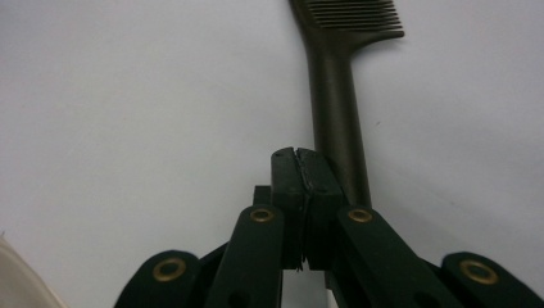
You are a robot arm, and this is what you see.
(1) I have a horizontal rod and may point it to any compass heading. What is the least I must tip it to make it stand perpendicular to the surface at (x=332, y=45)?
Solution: 82°
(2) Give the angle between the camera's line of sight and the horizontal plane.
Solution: 71°
